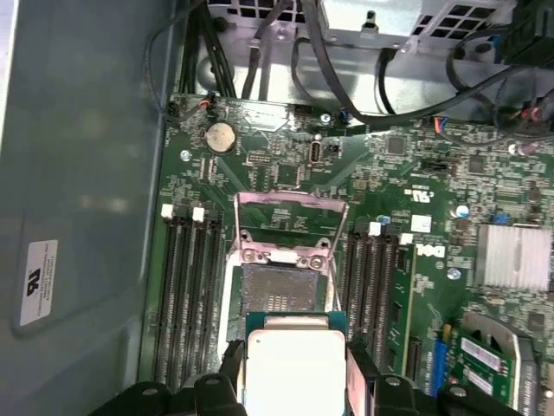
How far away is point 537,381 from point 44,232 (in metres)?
0.233

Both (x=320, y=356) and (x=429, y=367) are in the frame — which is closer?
(x=320, y=356)

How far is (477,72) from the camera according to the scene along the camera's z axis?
25.6 cm

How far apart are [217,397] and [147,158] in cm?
16.4

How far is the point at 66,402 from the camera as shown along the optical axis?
0.154 meters

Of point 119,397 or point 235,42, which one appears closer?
point 119,397

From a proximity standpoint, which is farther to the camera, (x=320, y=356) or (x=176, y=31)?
(x=176, y=31)

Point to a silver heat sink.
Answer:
(514, 256)

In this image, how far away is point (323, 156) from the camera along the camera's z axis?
24.0 cm

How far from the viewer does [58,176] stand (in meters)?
0.129

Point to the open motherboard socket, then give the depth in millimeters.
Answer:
(279, 290), 236 millimeters

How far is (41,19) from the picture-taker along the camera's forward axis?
108 millimetres

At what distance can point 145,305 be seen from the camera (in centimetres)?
23.9

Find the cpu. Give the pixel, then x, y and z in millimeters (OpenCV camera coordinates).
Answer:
[294, 364], at (8, 64, 145)

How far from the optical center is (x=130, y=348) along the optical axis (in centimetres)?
22.6

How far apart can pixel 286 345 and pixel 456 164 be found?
0.592 feet

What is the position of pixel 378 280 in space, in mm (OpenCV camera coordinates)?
(70, 46, 235)

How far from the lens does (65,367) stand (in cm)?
15.0

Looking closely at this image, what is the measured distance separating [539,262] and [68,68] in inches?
11.39

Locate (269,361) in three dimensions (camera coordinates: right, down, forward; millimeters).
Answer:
(-3, 63, 145)
